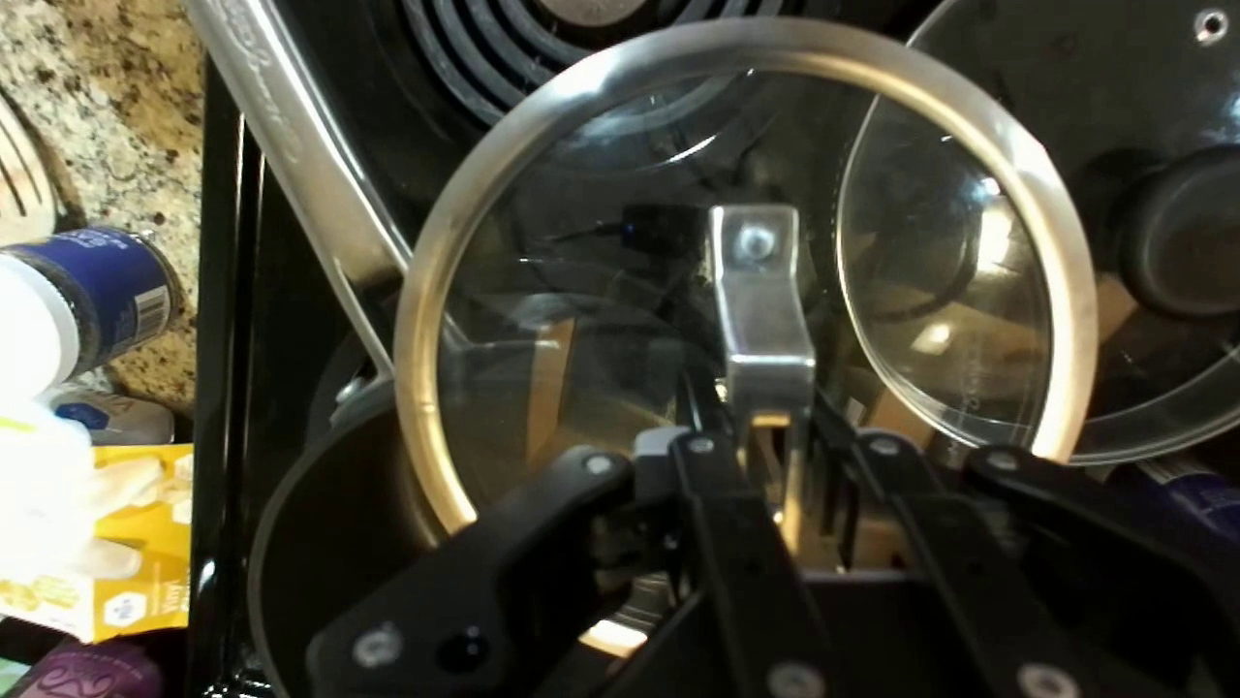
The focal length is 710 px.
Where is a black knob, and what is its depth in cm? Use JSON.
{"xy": [1176, 233], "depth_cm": 21.1}
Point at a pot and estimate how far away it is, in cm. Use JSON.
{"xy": [328, 542], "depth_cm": 26.1}
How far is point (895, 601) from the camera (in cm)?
9.0
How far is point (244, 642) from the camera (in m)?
0.387
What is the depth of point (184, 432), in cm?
40.7
